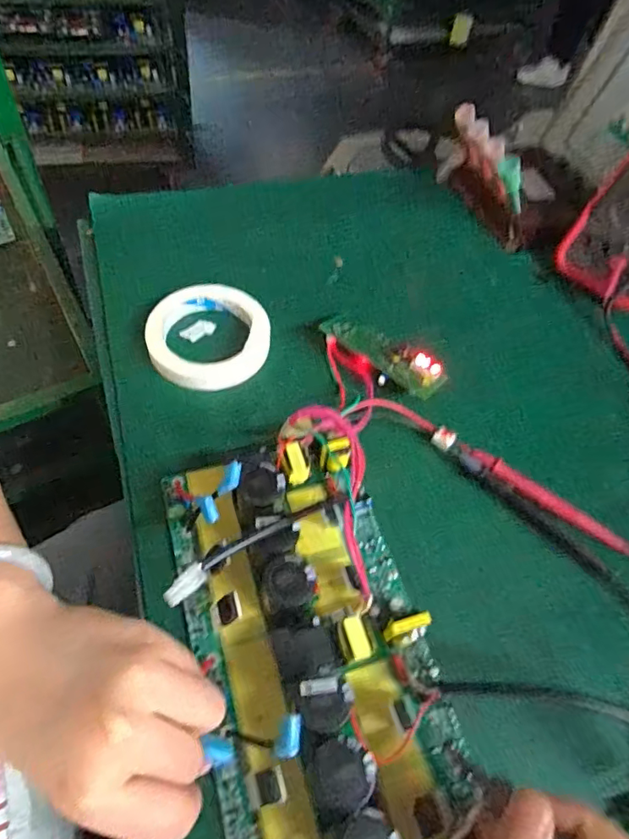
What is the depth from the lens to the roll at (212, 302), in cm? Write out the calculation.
Opposite edges: (144, 337), (271, 337)
Physical span across the view ≈ 10.8 cm
Span in the image = 271 − 144 = 127 px
Focal length ≈ 520 px
Depth = focal length × physical span / span in the image = 520 × 10.8 / 127 = 44.2 cm
